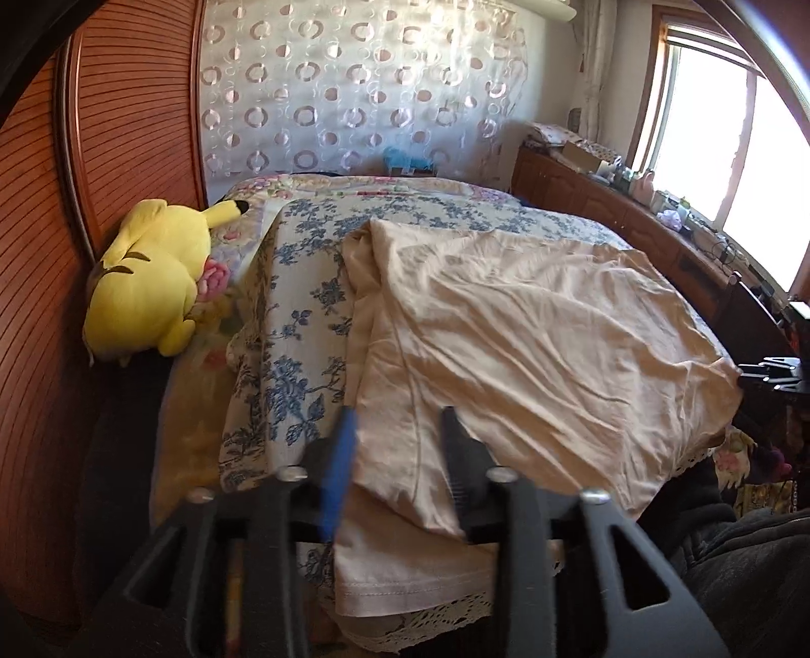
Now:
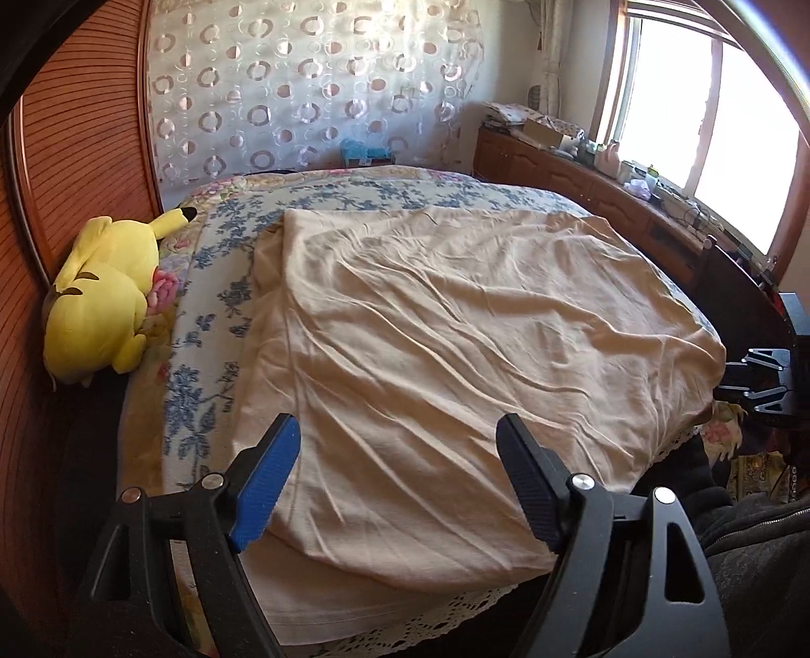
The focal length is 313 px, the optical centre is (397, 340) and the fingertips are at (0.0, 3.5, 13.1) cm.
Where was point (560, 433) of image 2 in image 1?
[614, 434]
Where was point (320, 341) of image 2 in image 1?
[427, 345]
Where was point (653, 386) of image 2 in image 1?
[679, 407]
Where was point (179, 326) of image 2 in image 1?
[274, 318]
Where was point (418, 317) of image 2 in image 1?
[506, 330]
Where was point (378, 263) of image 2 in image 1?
[463, 280]
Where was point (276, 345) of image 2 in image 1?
[386, 346]
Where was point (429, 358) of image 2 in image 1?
[515, 366]
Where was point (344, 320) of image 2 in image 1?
[443, 329]
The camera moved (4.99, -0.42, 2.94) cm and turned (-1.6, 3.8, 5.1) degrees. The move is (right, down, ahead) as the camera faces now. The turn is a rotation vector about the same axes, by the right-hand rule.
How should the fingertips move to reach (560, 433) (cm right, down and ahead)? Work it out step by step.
Same point in image 1: (614, 434)
Lens distortion: too large to triangulate
Depth by eye ≈ 15.2 cm
Right of the camera ≈ 9.1 cm
Down from the camera ≈ 5.2 cm
Offset = (right, down, depth) - fingertips = (9.1, 5.2, 15.2) - (0.0, 3.5, 13.1) = (9.1, 1.7, 2.1) cm
Would closing now pinch that exact spot? no
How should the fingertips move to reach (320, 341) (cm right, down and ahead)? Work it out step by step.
Same point in image 1: (427, 345)
Lens distortion: small
Without the rotation = (427, 345) rotated by (1.6, -3.8, -5.1) degrees = (406, 335)
Disparity in x = 406 - 320 = 86 px
Pixels from centre = 406 - 397 = 9 px
Depth = (focal length · move right - pixels from centre · move ahead) / disparity = (313 · 4.99 - 9 · 2.94) / 86 = (1561.87 - 26.46) / 86 = 1535.41 / 86 = 17.9 cm
Right of the camera = (x - centre x) · depth / focal length = (320 - 397) · 17.9 / 313 = -4.4 cm
Down from the camera = (y - centre y) · depth / focal length = (341 - 340) · 17.9 / 313 = 0.1 cm
Offset = (right, down, depth) - fingertips = (-4.4, 0.1, 17.9) - (0.0, 3.5, 13.1) = (-4.4, -3.4, 4.8) cm
Would closing now pinch that exact spot? no
